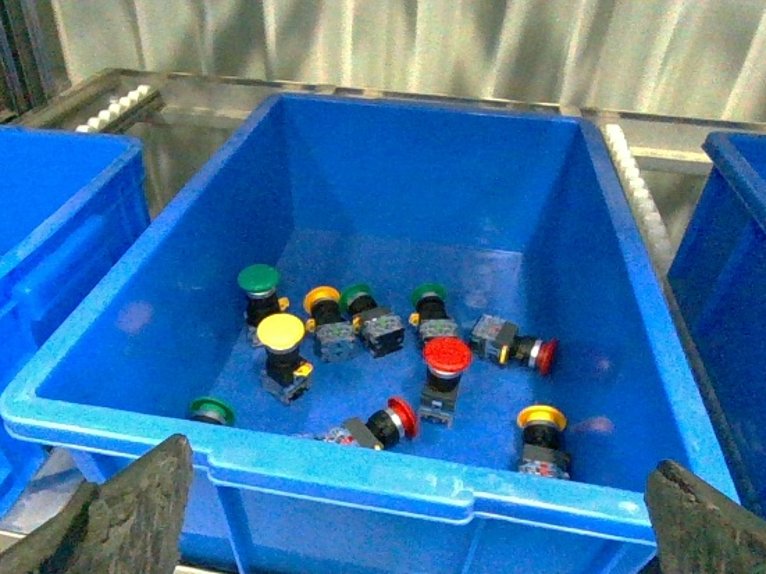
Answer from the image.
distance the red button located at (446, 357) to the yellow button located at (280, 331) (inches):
5.5
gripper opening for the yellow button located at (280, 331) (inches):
1.6
